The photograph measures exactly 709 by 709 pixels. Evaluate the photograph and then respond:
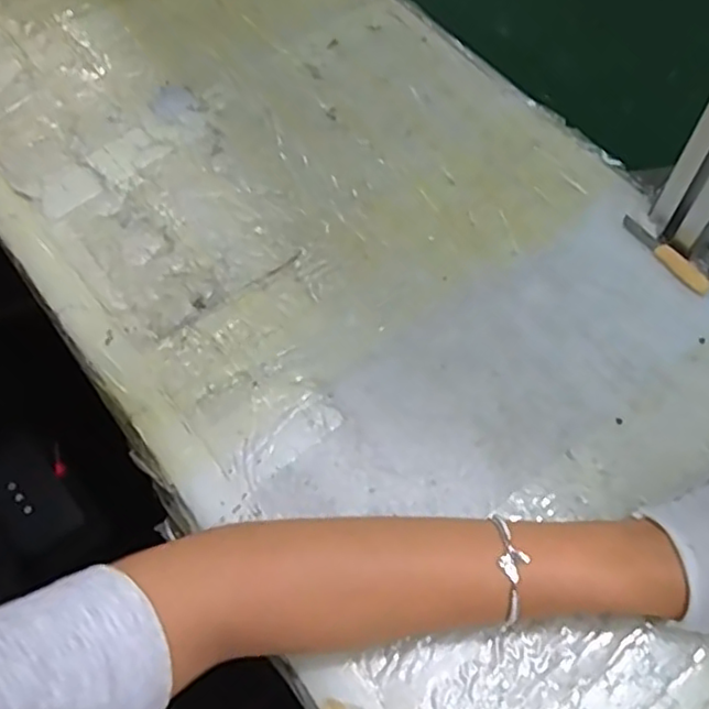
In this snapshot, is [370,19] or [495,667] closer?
[495,667]

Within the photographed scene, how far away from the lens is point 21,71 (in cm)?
63.9

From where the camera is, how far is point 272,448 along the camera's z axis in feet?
1.455

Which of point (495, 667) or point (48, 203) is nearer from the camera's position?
point (495, 667)

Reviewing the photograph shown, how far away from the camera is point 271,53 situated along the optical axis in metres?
0.639

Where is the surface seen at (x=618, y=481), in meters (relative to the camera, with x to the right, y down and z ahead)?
(0.165, 0.080, 0.432)

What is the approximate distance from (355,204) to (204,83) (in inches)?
7.50

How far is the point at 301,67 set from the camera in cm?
63.1

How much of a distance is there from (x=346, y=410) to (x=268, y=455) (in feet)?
0.193

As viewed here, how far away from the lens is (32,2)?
679 millimetres

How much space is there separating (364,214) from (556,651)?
333 millimetres

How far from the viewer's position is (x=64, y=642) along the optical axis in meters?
0.292

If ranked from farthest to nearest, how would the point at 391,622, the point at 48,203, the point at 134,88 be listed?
1. the point at 134,88
2. the point at 48,203
3. the point at 391,622

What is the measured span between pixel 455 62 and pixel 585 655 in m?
0.489

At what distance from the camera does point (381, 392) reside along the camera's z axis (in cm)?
46.7

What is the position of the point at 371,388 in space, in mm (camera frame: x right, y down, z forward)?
(12, 22, 468)

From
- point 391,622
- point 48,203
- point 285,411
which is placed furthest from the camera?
point 48,203

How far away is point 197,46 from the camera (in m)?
0.647

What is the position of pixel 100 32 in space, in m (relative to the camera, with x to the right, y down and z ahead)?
(-0.232, -0.295, 0.659)

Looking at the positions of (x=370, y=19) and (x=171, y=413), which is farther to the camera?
(x=370, y=19)

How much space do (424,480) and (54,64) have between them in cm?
51.1

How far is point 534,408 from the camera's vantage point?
462mm

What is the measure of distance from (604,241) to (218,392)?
302mm
